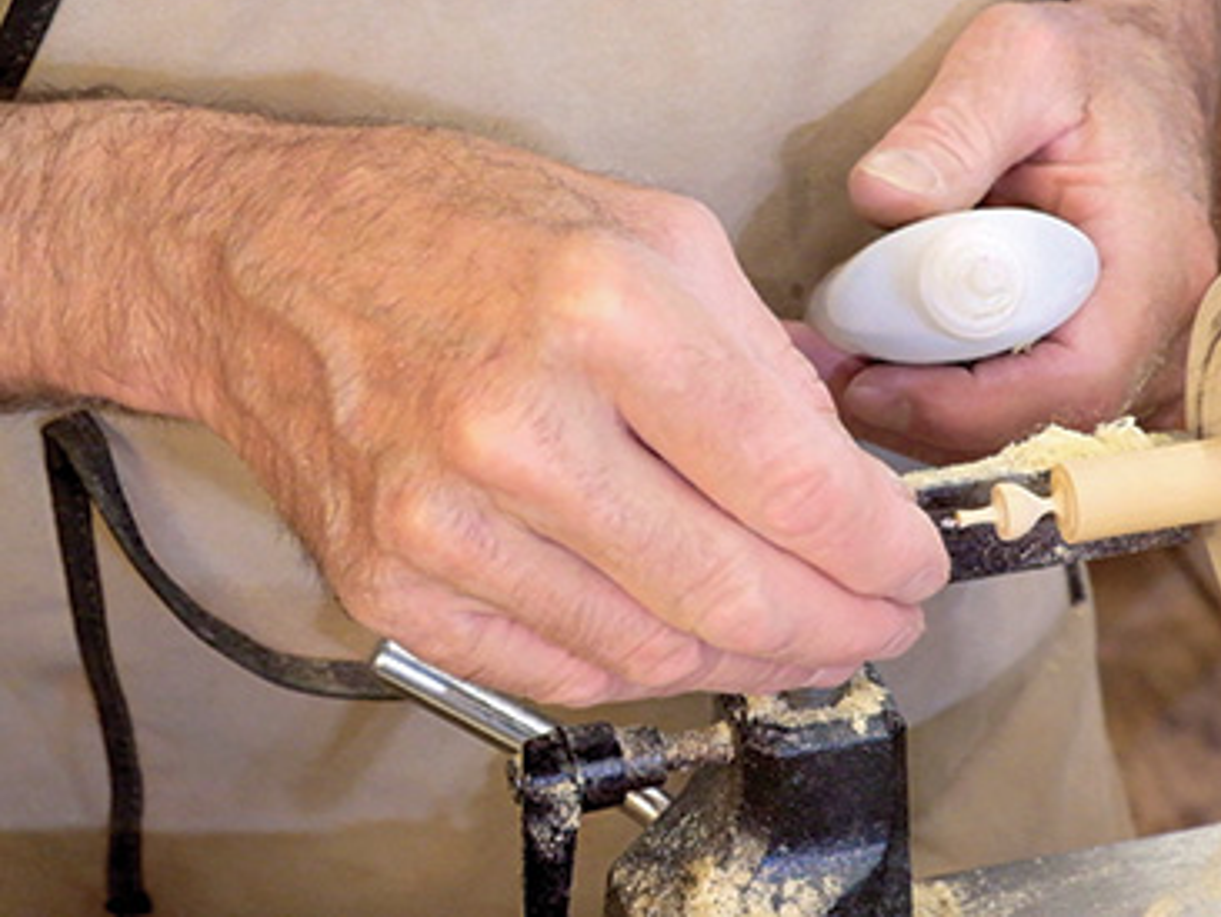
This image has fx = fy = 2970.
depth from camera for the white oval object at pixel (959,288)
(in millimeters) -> 740mm
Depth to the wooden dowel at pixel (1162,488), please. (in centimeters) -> 67.1cm
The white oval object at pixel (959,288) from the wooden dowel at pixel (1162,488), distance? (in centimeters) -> 9.5cm
